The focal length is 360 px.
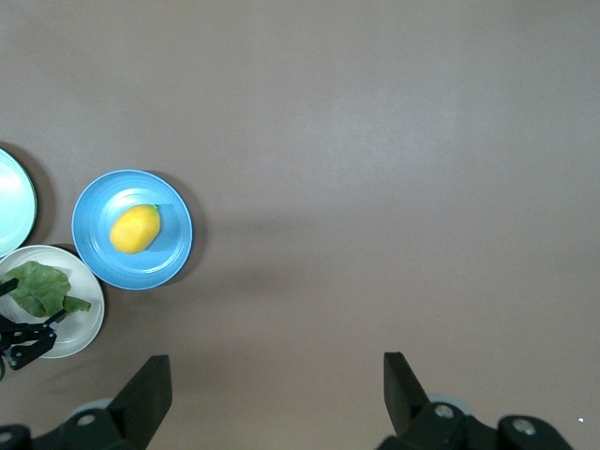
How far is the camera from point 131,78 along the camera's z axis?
0.57 m

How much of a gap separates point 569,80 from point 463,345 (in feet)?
1.47

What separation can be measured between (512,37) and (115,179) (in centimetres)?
65.2

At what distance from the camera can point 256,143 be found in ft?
1.89

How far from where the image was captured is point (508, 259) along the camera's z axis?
58.4cm

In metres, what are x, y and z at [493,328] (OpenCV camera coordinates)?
(0.317, 0.170, 0.598)

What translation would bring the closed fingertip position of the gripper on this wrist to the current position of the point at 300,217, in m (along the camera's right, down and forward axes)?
(0.008, -0.074, 0.424)

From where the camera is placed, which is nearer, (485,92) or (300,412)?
(485,92)

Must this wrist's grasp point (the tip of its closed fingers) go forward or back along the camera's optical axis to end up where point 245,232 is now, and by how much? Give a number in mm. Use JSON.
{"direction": "forward", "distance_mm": 430}

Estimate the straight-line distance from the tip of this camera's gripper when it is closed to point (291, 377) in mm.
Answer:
495

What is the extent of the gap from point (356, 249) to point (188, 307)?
0.30 m

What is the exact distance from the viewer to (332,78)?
1.841 feet

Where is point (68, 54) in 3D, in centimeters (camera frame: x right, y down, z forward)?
(-37.1, -27.3, 57.1)

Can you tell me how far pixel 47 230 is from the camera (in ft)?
1.98

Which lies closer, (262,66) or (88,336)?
(262,66)

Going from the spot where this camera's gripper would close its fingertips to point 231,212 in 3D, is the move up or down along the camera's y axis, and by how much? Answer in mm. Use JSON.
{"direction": "up", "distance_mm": 83}

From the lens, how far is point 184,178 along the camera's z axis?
23.13 inches

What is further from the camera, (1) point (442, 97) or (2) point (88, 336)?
(2) point (88, 336)

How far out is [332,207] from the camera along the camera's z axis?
58.5 cm

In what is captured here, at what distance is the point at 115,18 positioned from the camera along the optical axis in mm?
563

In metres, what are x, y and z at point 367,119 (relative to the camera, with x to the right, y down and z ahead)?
(0.101, -0.167, 0.567)

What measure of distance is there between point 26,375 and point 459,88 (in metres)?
0.87

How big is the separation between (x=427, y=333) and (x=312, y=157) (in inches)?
13.65

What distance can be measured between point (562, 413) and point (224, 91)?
0.78m

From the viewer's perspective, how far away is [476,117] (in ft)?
1.84
